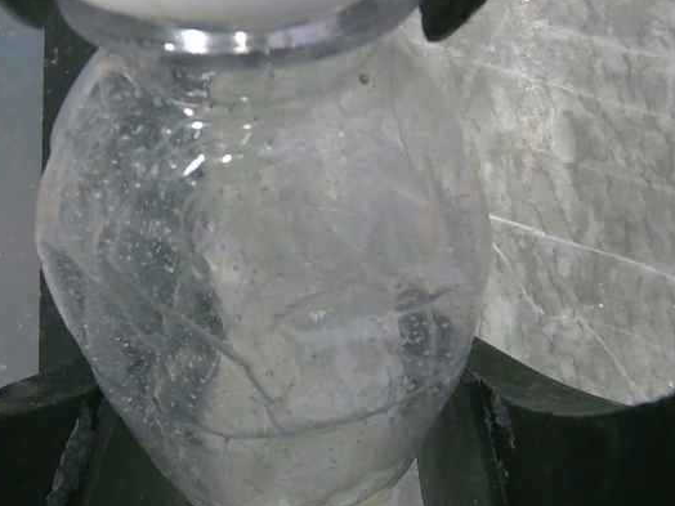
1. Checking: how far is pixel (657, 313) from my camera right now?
around 25 cm
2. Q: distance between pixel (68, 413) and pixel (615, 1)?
around 30 cm
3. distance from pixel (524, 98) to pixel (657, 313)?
around 13 cm
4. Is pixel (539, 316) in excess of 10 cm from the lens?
yes
